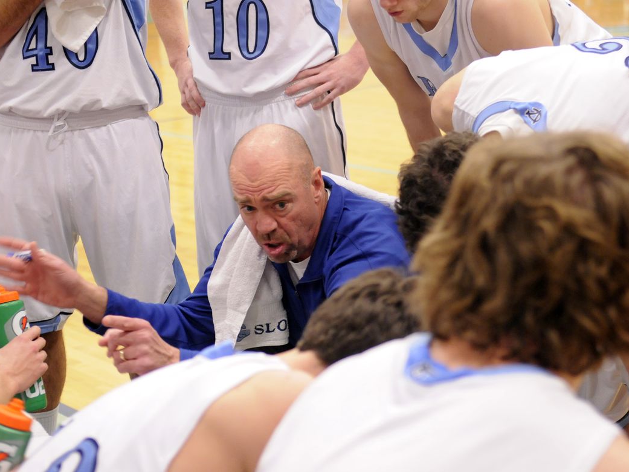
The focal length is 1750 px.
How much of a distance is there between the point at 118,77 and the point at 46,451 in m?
3.34

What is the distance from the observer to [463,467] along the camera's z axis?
172cm

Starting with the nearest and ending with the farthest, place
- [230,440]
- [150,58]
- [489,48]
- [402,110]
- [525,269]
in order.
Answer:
[525,269], [230,440], [489,48], [402,110], [150,58]

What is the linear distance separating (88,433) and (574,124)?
147cm

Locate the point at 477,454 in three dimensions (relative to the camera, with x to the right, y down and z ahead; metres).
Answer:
(0.16, 0.21, 1.71)

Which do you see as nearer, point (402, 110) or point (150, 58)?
point (402, 110)

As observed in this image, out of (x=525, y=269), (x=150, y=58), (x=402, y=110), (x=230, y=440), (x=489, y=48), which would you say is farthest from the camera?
(x=150, y=58)

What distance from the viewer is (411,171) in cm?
372

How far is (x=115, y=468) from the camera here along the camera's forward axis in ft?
7.12

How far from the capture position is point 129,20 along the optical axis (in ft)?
18.6

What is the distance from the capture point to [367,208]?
14.6ft

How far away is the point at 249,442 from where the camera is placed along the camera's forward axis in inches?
84.2

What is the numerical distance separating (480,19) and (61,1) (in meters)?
1.53

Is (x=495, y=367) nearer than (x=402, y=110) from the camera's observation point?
Yes

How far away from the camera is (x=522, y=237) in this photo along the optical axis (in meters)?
1.77

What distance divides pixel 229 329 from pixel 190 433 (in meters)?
2.38

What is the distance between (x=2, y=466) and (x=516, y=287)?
112 centimetres

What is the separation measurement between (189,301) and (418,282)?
2606 millimetres

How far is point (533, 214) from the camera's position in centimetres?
176

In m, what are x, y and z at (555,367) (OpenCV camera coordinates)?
(0.26, 0.14, 1.87)

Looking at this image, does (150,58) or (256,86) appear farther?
(150,58)

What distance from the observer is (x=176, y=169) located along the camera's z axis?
496 inches

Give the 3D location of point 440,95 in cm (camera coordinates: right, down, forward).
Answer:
(28, -31, 384)
